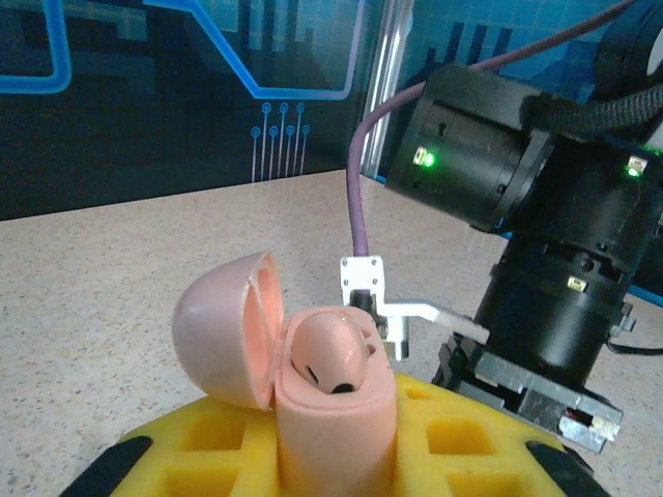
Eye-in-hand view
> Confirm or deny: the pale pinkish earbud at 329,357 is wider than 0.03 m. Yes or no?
No
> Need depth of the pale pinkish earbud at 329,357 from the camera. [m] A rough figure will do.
The pale pinkish earbud at 329,357 sits about 0.06 m away.
